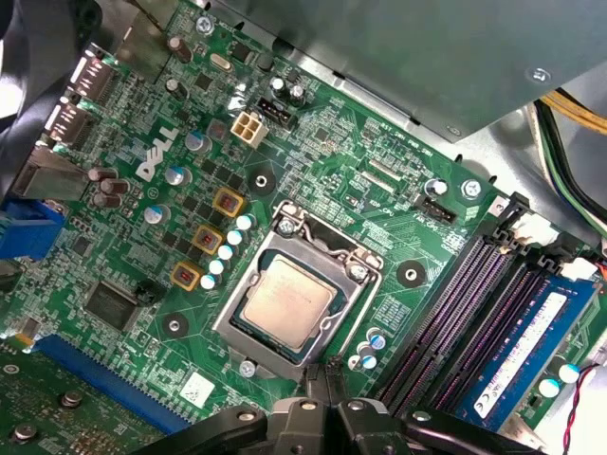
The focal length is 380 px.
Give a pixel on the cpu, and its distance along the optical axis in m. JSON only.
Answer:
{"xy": [287, 301], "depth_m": 0.159}

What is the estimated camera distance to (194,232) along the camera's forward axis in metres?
0.165

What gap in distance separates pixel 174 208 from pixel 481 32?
0.430ft

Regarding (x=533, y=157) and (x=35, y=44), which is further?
(x=533, y=157)

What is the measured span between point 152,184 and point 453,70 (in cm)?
12.7

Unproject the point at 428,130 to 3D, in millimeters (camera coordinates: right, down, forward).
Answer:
(56, -45, 166)

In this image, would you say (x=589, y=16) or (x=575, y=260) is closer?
(x=589, y=16)

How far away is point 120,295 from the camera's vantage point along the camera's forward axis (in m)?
0.168

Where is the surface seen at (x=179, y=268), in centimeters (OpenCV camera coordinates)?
(-5.2, 1.5, 16.0)

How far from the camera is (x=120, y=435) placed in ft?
0.474

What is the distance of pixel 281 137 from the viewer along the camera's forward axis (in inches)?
6.36

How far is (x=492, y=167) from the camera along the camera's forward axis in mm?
165

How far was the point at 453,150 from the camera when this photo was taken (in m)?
0.166

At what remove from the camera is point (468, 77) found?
110 mm

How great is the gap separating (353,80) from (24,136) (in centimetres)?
12.4

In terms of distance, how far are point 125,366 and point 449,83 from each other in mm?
175

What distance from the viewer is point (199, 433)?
8.9cm

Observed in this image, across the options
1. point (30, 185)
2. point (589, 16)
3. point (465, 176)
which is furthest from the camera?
point (465, 176)
